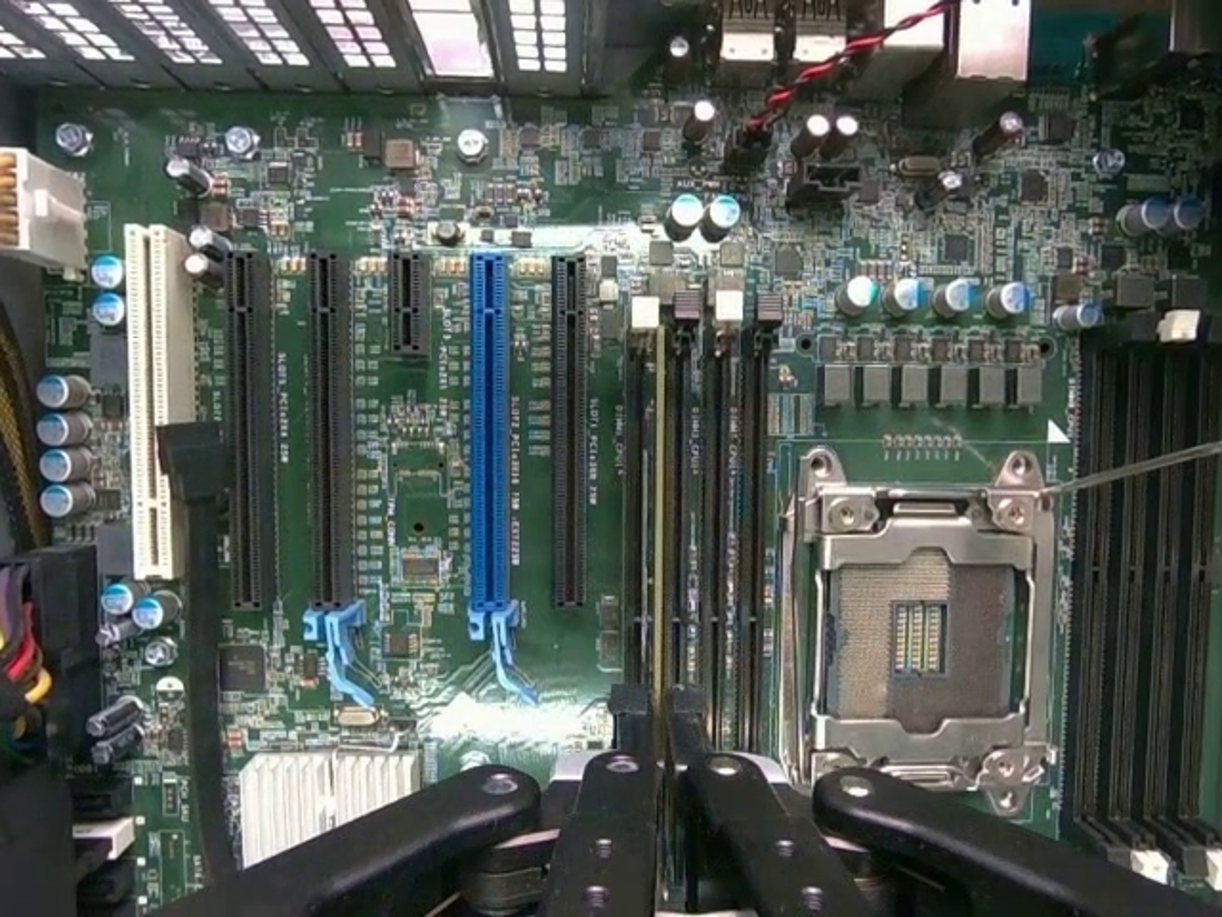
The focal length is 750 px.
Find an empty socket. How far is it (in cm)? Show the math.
Location: (921, 640)
Edges: (812, 622), (1050, 629)
Size in the image = sqrt((1050 - 812)^2 + (629 - 622)^2) = 238 px
Physical size ≈ 6.8 cm
Distance from the camera = focal length * physical size / size in the image = 750 * 6.8 / 238 = 21.4 cm
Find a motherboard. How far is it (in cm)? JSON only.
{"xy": [440, 440], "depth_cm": 19.9}
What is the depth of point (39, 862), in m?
0.167
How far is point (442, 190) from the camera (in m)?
0.195
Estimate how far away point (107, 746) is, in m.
0.189
